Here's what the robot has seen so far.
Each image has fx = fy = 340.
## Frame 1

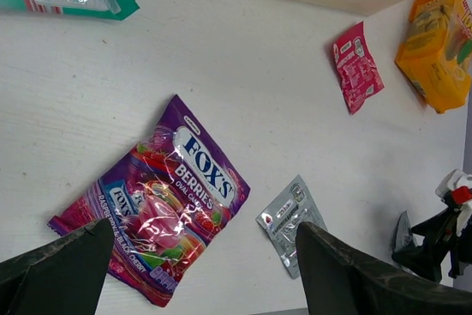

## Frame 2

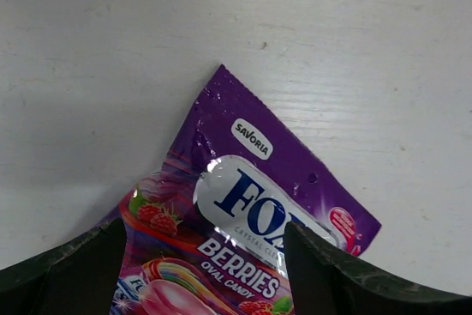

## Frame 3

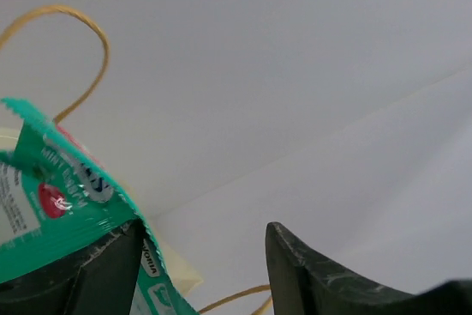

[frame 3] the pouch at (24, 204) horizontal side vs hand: left
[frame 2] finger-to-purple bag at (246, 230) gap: 0.024 m
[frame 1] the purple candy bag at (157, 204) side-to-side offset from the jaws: 0.046 m left
